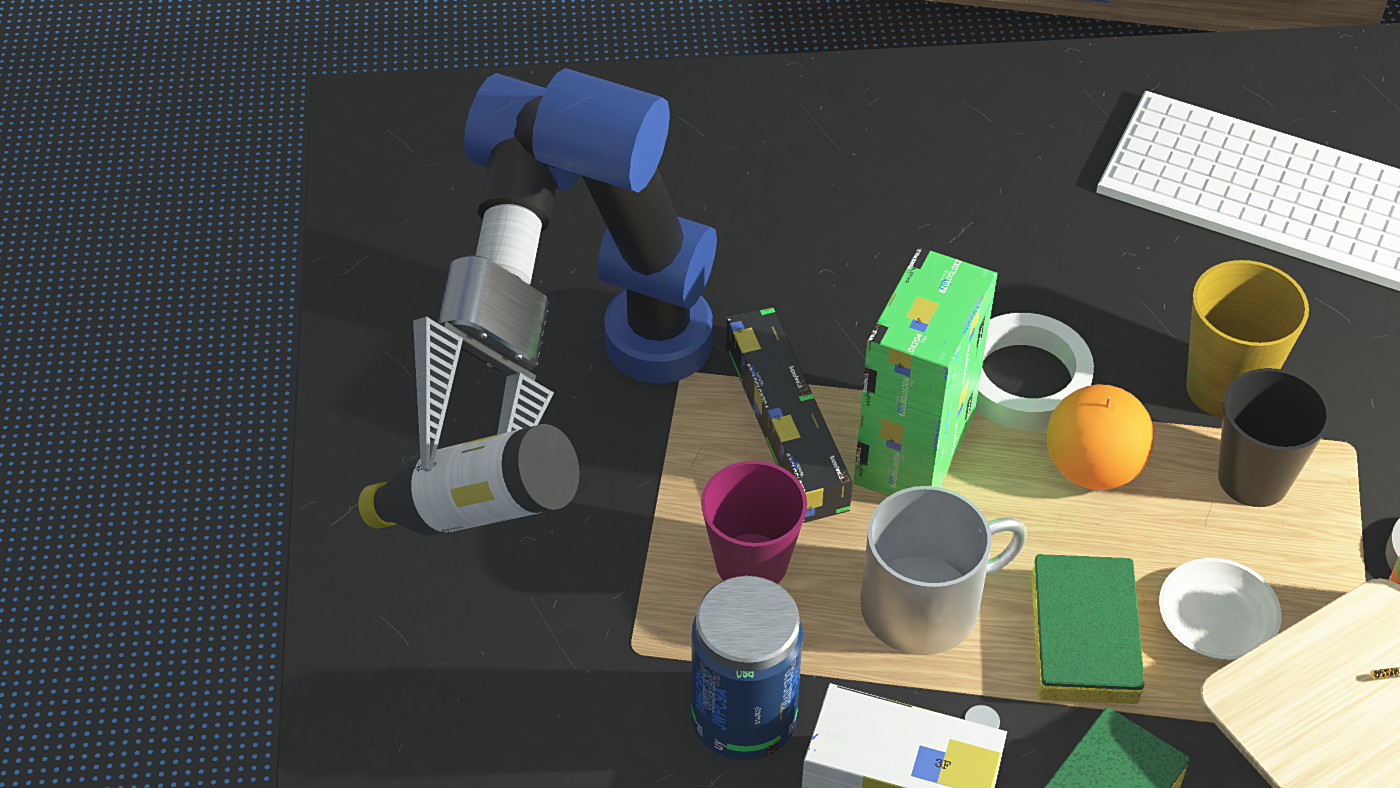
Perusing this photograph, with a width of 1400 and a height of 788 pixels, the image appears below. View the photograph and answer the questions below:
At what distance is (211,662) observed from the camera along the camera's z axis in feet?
8.272

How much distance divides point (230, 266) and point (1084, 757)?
5.690ft

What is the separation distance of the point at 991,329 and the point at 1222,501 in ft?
0.748

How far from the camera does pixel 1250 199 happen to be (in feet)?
6.088

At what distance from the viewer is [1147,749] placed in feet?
4.889

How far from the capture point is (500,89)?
5.019ft

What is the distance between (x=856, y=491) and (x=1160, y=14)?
5.201ft

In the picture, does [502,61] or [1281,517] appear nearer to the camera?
[1281,517]

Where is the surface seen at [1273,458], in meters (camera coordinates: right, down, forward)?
(0.423, 0.048, 1.607)

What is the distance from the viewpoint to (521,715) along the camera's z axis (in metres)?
1.552

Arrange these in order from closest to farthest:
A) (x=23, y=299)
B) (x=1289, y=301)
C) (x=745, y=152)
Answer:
(x=1289, y=301) → (x=745, y=152) → (x=23, y=299)

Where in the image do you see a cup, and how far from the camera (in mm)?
[1269,420], 1675 mm

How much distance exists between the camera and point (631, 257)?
1.632 metres

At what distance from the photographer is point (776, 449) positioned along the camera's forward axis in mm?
1680

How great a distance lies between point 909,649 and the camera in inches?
62.23

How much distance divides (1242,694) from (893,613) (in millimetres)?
247

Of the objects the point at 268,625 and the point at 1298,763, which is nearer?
the point at 1298,763

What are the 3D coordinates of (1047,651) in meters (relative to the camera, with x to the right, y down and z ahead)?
(0.248, 0.184, 1.556)
